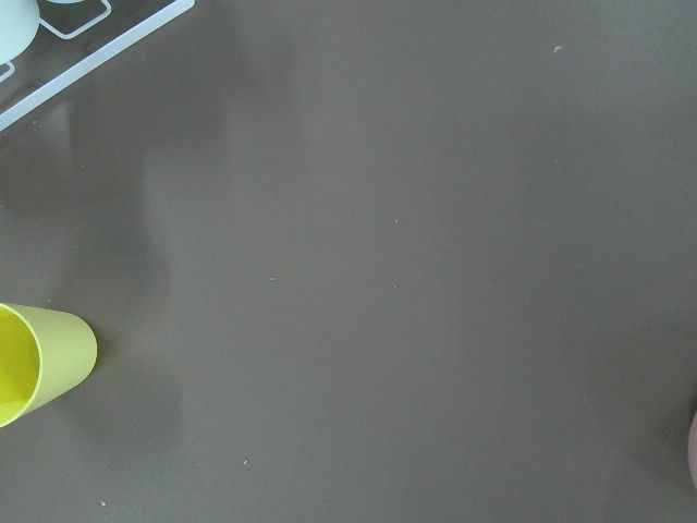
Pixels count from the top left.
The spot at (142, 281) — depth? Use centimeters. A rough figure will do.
38
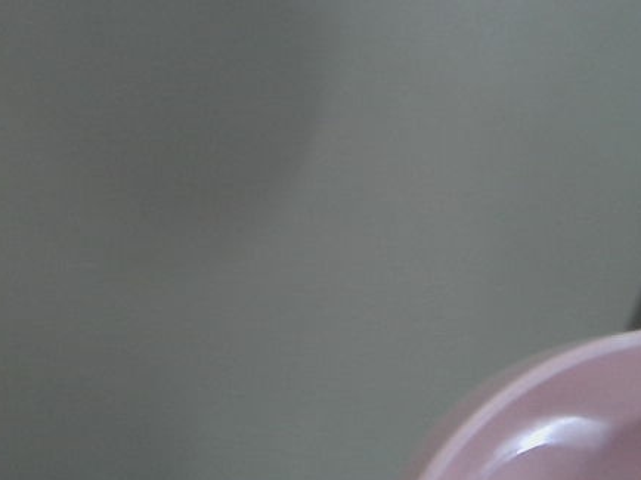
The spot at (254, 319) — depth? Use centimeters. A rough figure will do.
31
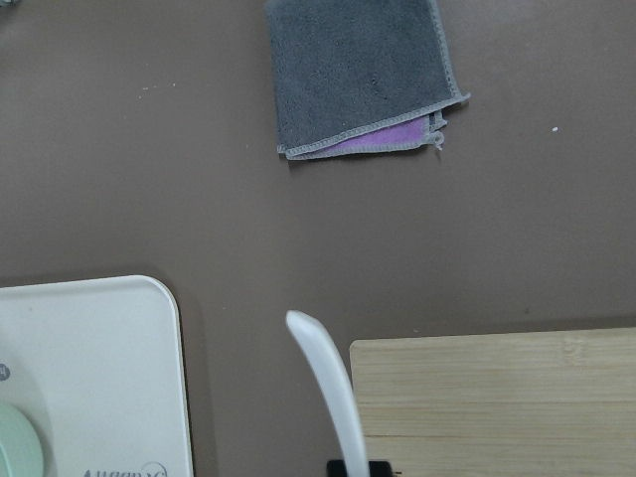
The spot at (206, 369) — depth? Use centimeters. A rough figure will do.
37
